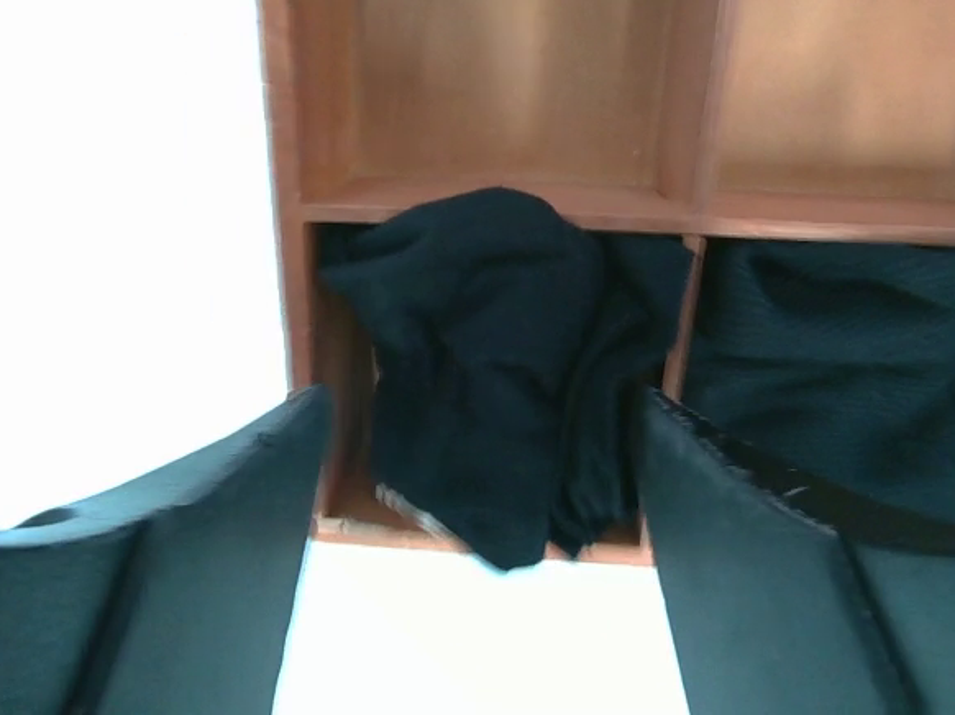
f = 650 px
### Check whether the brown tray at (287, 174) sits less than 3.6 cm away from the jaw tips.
no

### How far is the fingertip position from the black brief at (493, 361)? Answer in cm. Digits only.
1.0

